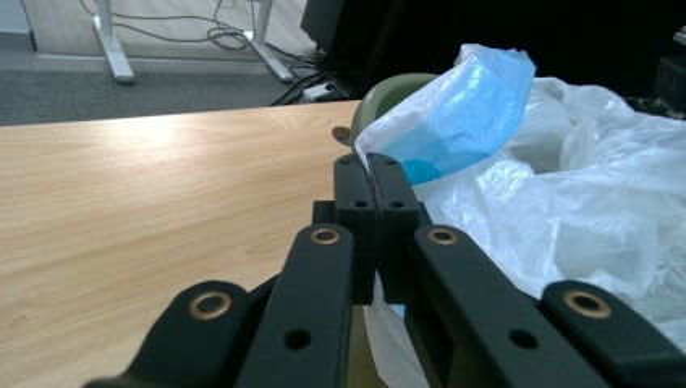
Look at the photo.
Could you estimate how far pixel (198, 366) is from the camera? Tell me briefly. Maybe 4.9 cm.
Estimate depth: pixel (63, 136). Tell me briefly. Roughly 33.9 cm from the viewpoint.
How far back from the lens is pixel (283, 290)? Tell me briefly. Its depth is about 6.1 cm.
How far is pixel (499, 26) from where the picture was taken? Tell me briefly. 125.7 cm from the camera.
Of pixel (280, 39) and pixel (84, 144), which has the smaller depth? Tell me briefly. That would be pixel (84, 144).
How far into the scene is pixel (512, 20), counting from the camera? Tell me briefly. I'd estimate 121.6 cm.
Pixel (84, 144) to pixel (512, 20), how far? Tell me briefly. Close to 133.7 cm.
